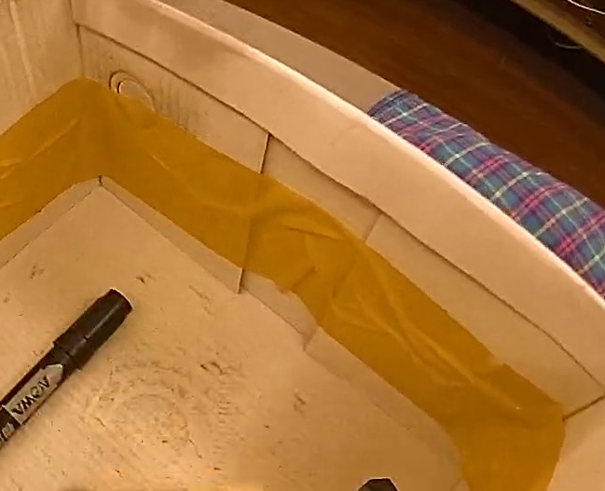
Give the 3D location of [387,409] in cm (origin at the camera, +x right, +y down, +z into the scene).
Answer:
(3.6, 6.5, 22.7)

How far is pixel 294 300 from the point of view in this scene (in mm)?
226

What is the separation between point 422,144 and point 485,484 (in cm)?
17.8

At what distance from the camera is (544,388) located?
0.16m

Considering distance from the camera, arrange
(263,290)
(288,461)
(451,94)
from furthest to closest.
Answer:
(451,94), (263,290), (288,461)

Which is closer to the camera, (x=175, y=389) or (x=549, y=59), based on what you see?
(x=175, y=389)

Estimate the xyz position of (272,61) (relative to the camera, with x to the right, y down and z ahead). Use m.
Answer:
(-0.007, -0.051, 0.155)

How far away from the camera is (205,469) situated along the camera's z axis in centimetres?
20.3

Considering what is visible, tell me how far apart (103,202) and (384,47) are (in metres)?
1.04

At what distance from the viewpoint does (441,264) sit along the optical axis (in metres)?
0.16

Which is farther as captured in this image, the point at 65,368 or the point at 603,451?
the point at 65,368

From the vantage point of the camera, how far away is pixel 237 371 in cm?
22.8

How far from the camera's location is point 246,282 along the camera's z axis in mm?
240

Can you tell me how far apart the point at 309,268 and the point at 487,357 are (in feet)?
0.23

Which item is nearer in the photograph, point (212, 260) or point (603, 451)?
point (603, 451)

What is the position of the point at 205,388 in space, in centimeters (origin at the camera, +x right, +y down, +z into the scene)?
(-3.8, 5.7, 22.1)

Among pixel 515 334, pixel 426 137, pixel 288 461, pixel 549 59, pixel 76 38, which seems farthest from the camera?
pixel 549 59

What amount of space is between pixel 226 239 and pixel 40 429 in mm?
105

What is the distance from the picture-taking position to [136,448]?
20.2 centimetres

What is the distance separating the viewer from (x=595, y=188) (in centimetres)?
108.2

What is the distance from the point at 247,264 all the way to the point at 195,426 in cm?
6.7

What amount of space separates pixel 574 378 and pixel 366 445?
0.325 ft

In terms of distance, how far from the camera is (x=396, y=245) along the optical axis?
16.7 centimetres
